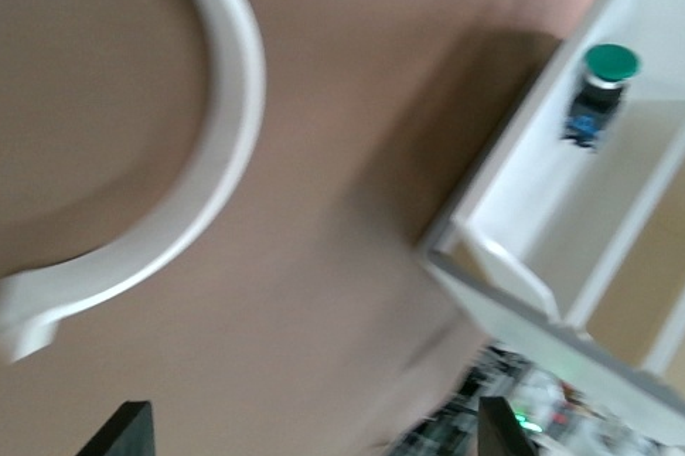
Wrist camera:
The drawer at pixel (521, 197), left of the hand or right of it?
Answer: Right.
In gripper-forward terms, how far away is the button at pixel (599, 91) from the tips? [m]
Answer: Approx. 0.257 m.
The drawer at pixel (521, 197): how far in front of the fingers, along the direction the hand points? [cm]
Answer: Approx. 30.7 cm.
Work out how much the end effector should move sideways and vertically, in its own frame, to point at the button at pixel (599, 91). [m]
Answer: 0.194 m to the right / 0.124 m up.
